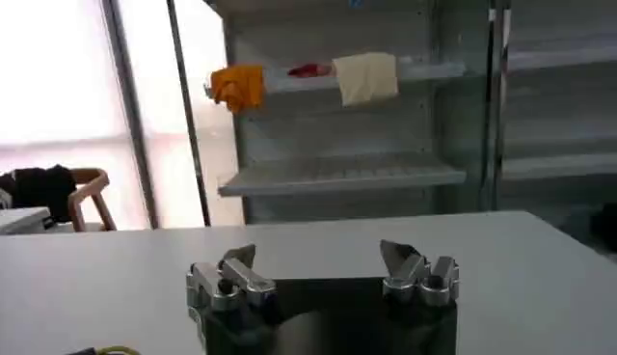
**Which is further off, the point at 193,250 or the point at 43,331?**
point at 193,250

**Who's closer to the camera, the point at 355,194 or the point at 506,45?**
point at 506,45

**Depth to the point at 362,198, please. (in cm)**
150

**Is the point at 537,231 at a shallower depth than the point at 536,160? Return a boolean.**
true

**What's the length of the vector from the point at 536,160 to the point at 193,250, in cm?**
123

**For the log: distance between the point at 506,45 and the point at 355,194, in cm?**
82

